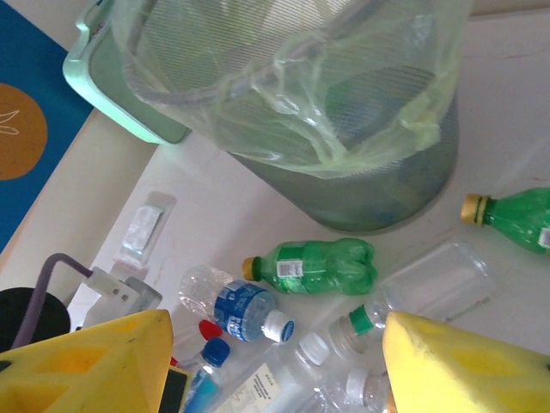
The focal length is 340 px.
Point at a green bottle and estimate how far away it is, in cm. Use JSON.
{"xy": [306, 267], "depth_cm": 36.3}
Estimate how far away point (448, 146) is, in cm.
33.1
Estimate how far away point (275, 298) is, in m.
0.430
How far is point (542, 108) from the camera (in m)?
0.367
